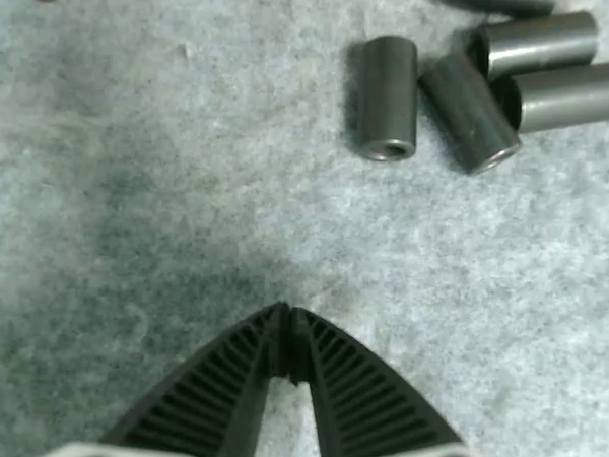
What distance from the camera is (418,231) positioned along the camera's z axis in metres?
0.137

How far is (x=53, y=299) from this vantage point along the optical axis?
0.137m

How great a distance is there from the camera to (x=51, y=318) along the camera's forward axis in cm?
13.6

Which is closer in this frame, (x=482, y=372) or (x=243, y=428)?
(x=243, y=428)

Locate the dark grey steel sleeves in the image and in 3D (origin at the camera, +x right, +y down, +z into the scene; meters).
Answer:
(387, 95), at (0.024, -0.038, 0.132)

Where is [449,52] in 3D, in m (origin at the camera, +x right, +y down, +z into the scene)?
(0.047, -0.057, 0.147)

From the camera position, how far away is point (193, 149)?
0.469ft

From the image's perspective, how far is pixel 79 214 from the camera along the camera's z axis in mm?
140

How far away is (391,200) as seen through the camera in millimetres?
139

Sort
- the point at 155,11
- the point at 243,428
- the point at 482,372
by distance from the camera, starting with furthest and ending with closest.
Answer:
the point at 155,11 > the point at 482,372 > the point at 243,428

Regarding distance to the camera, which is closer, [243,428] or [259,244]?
[243,428]

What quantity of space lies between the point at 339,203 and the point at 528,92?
0.207ft

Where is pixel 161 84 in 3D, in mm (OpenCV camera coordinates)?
(-45, -45, 147)

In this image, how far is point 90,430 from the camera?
0.426ft

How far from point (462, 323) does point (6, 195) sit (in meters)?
0.141

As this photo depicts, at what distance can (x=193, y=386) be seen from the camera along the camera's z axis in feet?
0.303

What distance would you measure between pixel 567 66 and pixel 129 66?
136mm

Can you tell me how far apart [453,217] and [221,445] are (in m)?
0.092
